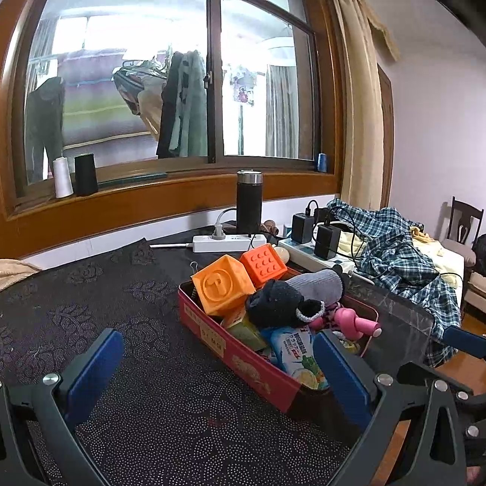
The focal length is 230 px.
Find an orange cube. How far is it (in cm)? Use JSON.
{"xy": [223, 288], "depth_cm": 26.0}
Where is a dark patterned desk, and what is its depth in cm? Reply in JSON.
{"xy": [64, 299], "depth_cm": 37.8}
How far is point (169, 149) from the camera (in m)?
0.852
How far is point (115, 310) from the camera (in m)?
0.359
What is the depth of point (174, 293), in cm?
41.0
